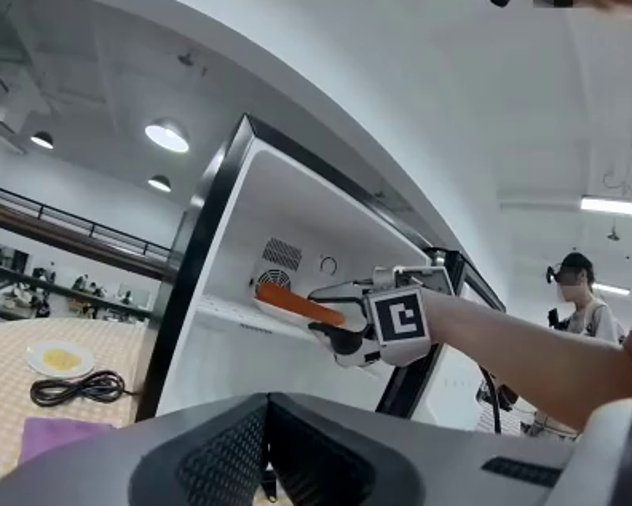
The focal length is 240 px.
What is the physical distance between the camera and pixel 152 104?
2413 millimetres

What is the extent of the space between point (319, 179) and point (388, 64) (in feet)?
6.044

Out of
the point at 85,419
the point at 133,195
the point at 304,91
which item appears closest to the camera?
the point at 85,419

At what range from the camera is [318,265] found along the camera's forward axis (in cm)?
52.6

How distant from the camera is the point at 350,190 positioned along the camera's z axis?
304 mm

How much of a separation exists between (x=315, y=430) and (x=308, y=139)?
10.554 feet

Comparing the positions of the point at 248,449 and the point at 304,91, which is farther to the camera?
the point at 304,91

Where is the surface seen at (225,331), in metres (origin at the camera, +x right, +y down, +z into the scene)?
(-0.165, 0.146, 0.410)

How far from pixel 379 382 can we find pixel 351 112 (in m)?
1.421

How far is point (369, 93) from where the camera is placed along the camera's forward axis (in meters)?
1.431

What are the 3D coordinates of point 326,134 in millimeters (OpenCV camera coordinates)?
(151, -1404, 2779)

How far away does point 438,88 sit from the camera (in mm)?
1850

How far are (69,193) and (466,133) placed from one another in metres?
6.128

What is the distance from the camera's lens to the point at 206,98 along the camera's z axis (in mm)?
2394

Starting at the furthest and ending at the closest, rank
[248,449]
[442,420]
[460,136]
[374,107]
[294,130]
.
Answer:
[294,130] → [460,136] → [374,107] → [442,420] → [248,449]

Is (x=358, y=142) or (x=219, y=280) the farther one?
(x=358, y=142)

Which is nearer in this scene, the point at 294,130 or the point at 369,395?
the point at 369,395

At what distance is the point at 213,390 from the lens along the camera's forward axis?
393mm

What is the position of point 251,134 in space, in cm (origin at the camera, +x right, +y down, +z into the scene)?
(-6.2, -12.1, 22.7)

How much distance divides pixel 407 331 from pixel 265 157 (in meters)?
0.226

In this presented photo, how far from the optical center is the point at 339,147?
294.9 centimetres

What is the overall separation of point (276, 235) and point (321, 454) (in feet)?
1.371

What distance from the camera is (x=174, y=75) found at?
6.677 feet
